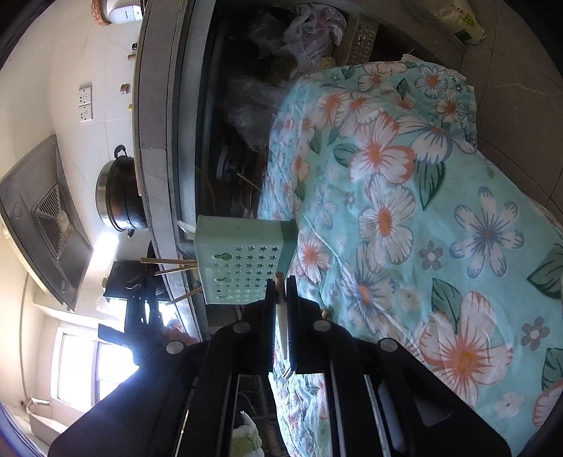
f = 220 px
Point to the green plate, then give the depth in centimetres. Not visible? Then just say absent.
absent
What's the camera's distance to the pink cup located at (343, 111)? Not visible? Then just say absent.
absent
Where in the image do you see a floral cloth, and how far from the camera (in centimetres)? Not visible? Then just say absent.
(404, 228), 12.8 cm
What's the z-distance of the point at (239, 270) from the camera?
32.0 cm or so.
